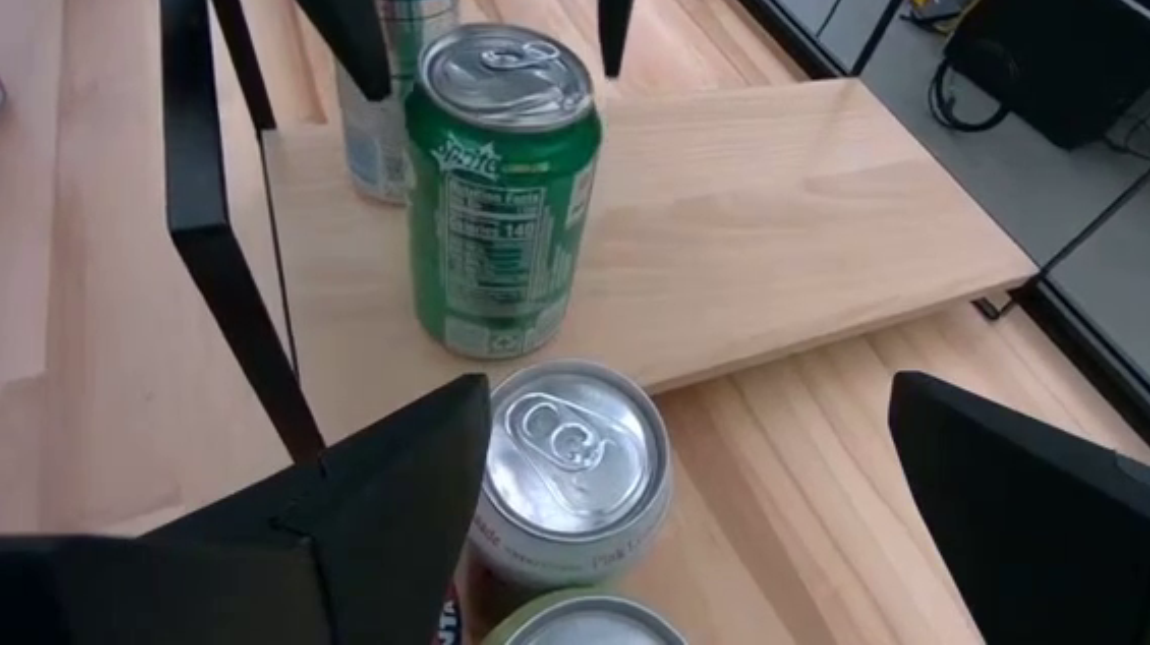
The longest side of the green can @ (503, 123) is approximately 128 mm.
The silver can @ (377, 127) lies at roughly 290 mm from the camera.
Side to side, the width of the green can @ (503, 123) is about 61 mm.
